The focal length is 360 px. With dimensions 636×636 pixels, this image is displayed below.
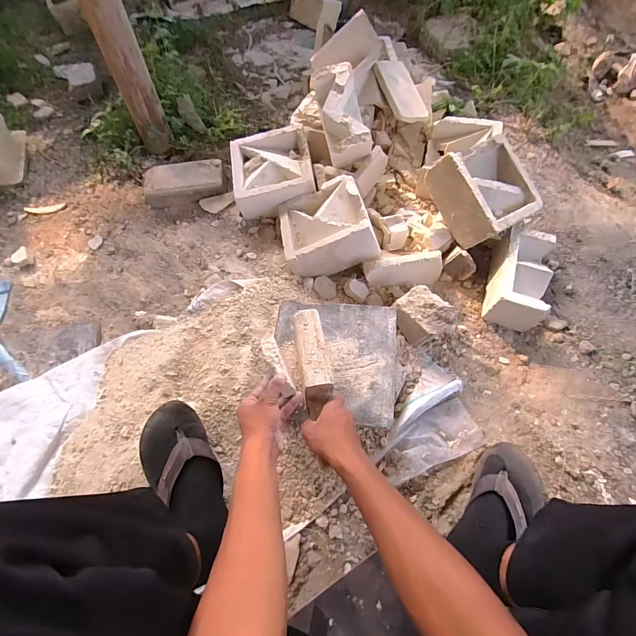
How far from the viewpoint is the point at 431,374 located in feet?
2.436

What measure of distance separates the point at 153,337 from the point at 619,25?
2.412 meters

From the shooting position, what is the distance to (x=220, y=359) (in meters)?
0.703

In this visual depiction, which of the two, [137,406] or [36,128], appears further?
[36,128]

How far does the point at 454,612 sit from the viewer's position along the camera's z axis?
0.317 meters

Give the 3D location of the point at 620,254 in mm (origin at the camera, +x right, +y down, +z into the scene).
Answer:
(725, -152, 860)

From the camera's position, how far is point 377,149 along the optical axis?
2.983ft

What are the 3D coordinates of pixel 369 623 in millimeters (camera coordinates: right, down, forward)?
(68, 403, 473)

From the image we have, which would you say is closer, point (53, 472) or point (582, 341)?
point (53, 472)

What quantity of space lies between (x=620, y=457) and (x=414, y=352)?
1.340 ft

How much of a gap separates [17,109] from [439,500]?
1719 millimetres

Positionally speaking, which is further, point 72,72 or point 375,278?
point 72,72

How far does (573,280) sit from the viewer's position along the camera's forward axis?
0.828 metres

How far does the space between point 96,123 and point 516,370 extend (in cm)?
127.8

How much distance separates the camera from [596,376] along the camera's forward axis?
2.375 ft

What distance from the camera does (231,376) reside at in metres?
0.681

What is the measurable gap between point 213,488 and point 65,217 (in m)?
0.886

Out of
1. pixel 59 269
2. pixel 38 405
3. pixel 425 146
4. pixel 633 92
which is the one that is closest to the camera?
pixel 38 405

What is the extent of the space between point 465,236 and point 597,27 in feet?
5.415

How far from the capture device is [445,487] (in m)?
0.652

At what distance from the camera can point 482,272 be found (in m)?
0.865

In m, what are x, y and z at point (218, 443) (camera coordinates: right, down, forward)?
(-0.179, 0.227, 0.647)

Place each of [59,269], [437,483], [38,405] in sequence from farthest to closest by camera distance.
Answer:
[59,269], [38,405], [437,483]
